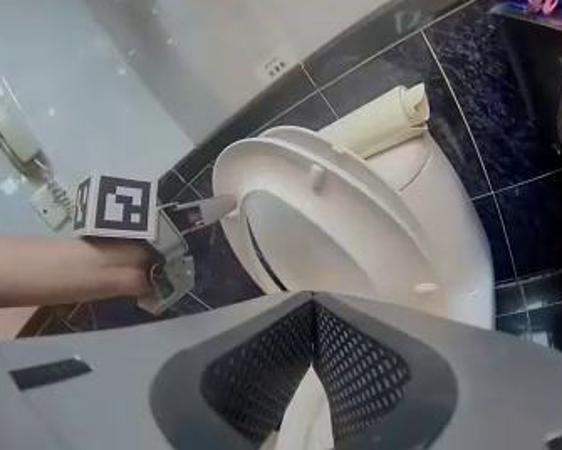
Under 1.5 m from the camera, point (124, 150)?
yes

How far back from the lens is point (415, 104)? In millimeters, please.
about 343 mm

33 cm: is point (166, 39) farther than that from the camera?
yes

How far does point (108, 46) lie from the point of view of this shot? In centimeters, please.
about 58.0 cm

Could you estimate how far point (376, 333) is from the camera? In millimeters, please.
about 79 mm

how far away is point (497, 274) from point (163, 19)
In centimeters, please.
about 119.8 cm

